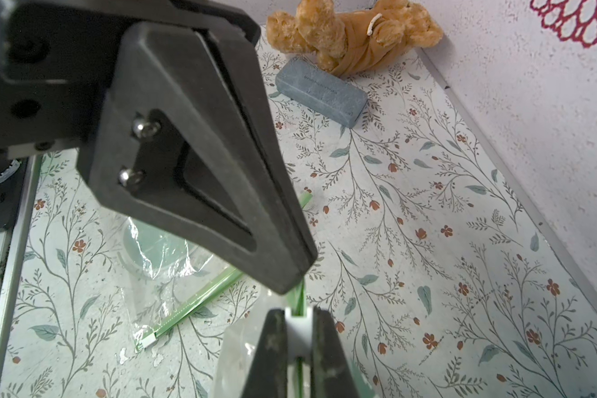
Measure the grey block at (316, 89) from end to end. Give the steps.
Actual size ~ 16.2 cm
Opposite edges: (280, 71), (361, 112)
Apparent size = sqrt((361 - 280)**2 + (112 - 71)**2) = 91 px
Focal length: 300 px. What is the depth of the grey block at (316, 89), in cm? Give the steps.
Depth = focal length * actual size / apparent size = 300 * 16.2 / 91 = 53.4 cm
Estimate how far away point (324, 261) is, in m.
0.415
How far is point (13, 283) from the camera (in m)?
0.374
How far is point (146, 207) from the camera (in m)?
0.105
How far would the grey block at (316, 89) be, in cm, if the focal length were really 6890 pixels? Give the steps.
Depth = focal length * actual size / apparent size = 6890 * 16.2 / 91 = 1226.6 cm
